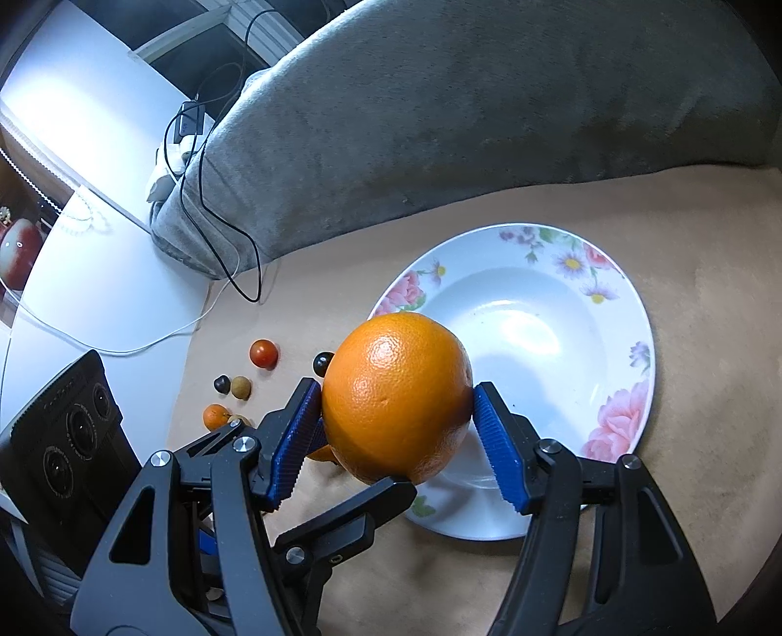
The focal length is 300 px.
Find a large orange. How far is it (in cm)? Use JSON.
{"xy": [397, 383], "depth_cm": 9.5}
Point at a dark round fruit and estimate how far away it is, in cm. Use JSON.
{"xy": [321, 356], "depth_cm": 23.6}
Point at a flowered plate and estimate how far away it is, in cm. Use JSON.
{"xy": [547, 319], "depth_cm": 15.8}
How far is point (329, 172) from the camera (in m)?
0.251
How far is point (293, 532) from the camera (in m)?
0.074
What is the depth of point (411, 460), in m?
0.094
